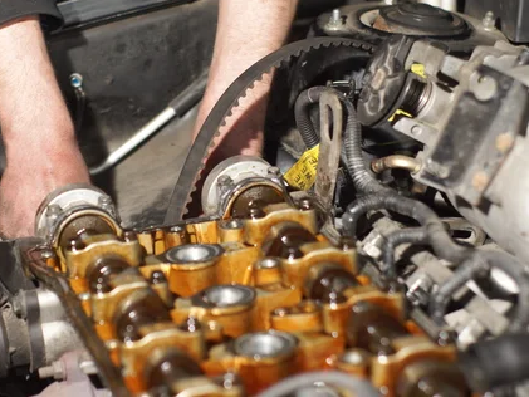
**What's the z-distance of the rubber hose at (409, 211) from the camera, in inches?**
44.9

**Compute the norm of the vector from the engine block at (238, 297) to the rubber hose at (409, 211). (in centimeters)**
17.5

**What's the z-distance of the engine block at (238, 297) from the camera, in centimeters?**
106.4

